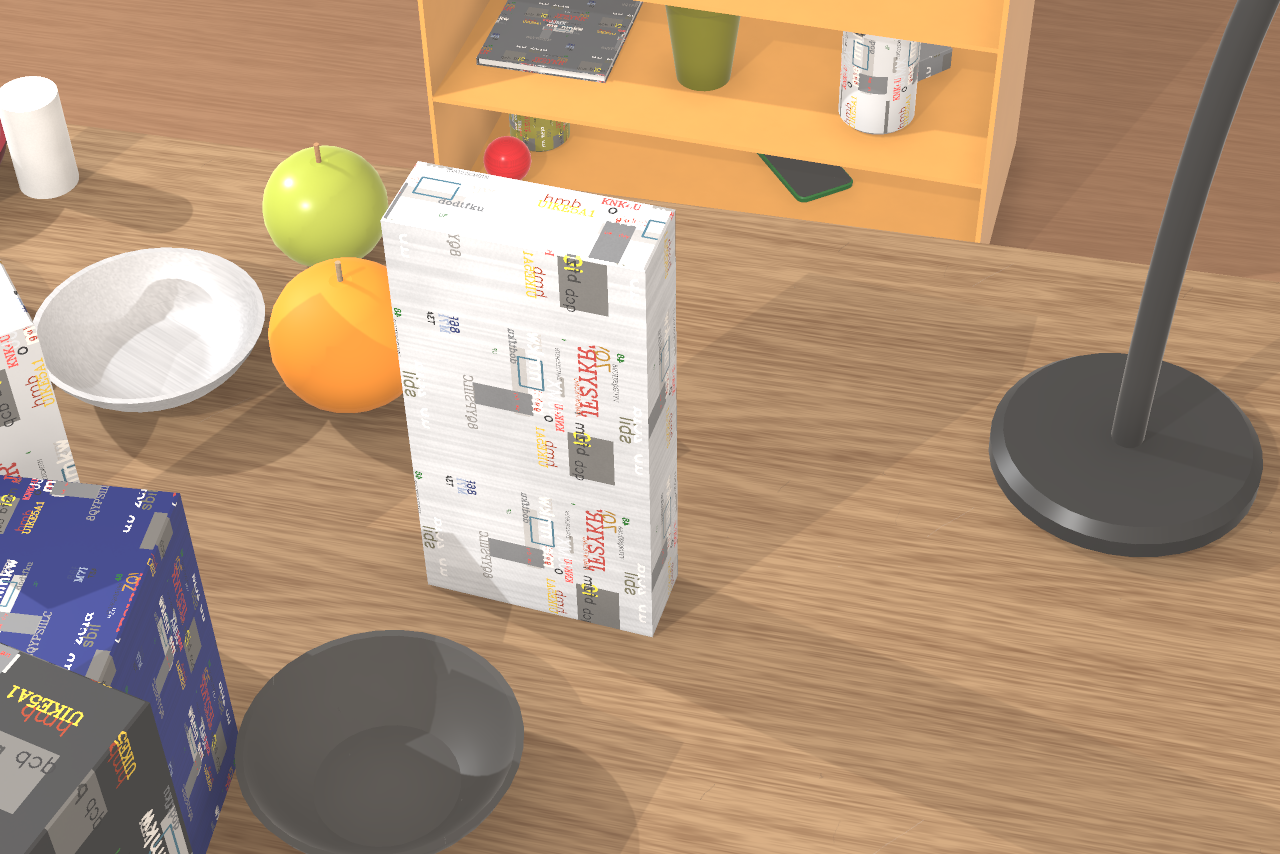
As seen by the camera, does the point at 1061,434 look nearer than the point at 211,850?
No

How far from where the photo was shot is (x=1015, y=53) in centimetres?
225.5

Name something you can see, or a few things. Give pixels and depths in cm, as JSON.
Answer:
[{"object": "box", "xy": [539, 391], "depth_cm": 79.2}]

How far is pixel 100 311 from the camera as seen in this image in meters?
1.003

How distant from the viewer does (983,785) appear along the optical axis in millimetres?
818

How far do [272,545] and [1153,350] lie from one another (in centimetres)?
37.6

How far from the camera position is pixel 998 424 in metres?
0.934

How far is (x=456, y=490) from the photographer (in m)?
0.846

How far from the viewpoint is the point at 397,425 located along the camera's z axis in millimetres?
962

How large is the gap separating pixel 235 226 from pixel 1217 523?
0.492 m

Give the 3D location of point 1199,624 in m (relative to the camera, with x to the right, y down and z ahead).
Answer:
(0.227, 0.080, 0.873)

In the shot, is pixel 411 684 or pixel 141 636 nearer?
pixel 141 636

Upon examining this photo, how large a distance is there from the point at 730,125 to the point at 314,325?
1.410 meters

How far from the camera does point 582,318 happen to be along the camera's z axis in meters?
0.760

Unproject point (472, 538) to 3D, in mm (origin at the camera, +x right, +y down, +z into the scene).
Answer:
(-67, 45, 864)

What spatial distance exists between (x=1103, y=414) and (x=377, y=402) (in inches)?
12.49

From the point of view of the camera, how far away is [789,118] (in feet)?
7.526

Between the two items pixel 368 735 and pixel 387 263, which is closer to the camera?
pixel 387 263
